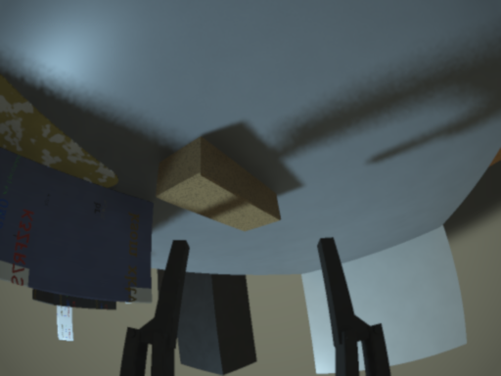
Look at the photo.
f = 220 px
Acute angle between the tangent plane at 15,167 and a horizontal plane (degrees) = 90
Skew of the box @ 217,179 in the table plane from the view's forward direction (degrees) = 28
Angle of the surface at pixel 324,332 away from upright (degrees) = 0
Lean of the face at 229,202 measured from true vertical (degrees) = 90
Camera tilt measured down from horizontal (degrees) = 28
